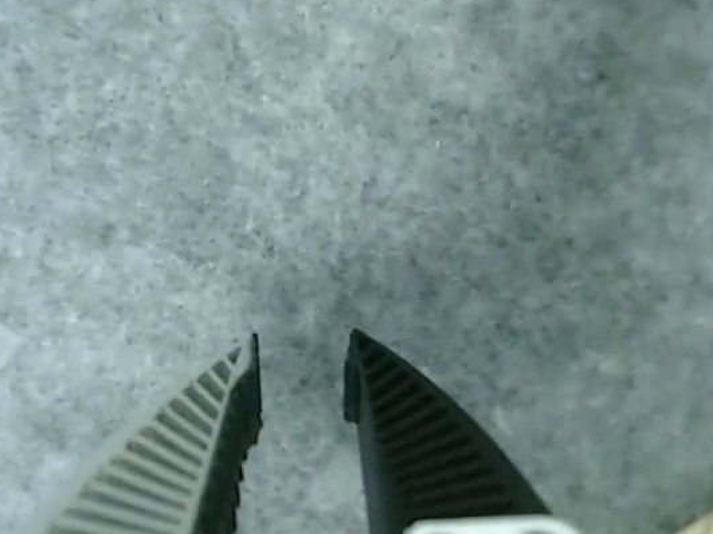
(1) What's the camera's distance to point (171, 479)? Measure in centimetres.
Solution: Estimated at 8.6 cm.
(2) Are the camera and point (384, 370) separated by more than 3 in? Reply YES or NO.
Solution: YES
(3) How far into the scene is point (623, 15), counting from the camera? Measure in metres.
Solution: It's about 0.125 m away.
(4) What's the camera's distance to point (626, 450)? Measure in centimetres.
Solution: Approximately 14.6 cm.
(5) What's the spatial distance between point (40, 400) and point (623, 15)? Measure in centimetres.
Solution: About 14.5 cm apart.
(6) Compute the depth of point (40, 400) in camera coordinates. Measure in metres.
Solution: Somewhere near 0.128 m.
